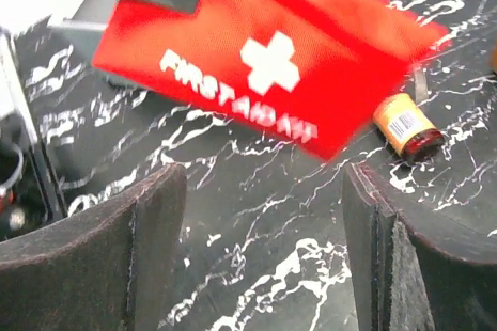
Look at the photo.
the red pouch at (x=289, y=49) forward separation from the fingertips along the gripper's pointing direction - 11.5 cm
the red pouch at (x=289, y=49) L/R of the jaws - right
